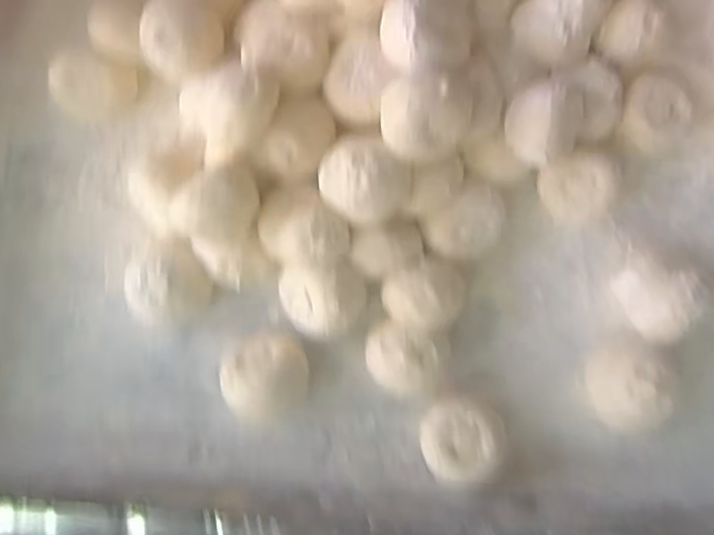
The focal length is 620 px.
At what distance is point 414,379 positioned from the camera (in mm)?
354

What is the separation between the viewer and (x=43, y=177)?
0.405 meters

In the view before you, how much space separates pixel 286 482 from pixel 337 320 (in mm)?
94

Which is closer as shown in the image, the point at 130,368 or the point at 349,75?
the point at 349,75

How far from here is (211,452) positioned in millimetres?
378

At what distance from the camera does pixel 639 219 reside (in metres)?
0.390

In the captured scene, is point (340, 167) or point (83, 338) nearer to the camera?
point (340, 167)

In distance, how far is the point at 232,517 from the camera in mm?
335

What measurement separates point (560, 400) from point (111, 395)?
274mm

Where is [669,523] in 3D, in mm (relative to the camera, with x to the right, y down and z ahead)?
(169, 137, 342)

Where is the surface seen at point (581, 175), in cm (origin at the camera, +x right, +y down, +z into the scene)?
(13.2, -5.5, 36.1)

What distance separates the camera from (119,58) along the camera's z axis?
0.383 metres

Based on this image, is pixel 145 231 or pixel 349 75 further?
pixel 145 231

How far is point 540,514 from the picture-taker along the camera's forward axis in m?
0.337

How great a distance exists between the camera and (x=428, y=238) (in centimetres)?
37.0

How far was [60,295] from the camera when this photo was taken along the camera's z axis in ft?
1.290

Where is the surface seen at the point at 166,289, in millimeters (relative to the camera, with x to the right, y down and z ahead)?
(-108, 12, 357)

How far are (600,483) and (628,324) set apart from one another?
0.094 metres

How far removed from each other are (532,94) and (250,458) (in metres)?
0.265

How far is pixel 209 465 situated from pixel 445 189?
211 millimetres
